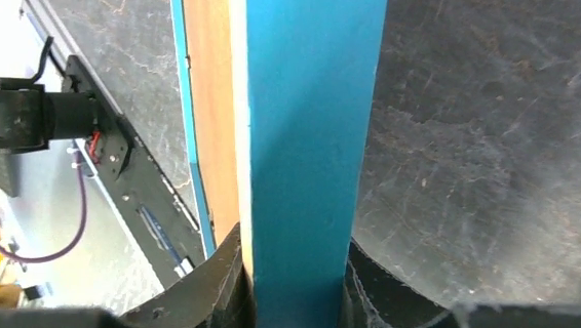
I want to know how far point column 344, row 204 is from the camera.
8.5 cm
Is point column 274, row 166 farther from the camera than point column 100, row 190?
no
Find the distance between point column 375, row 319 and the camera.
7.0 cm
